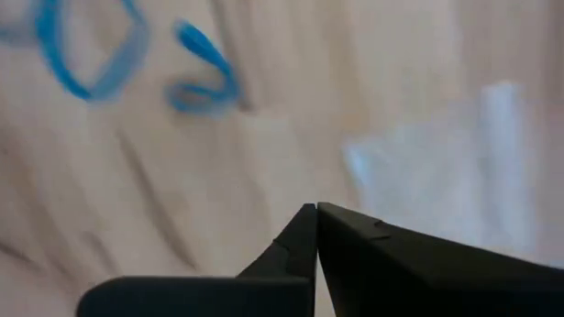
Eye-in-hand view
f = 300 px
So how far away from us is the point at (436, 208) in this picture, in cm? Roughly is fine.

25 cm.

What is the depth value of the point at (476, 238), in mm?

276 mm.

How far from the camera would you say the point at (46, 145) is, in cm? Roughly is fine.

16 cm.

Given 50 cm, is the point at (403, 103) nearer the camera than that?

Yep.

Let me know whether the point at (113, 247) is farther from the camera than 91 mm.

Yep.

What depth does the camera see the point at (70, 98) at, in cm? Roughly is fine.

16 cm.

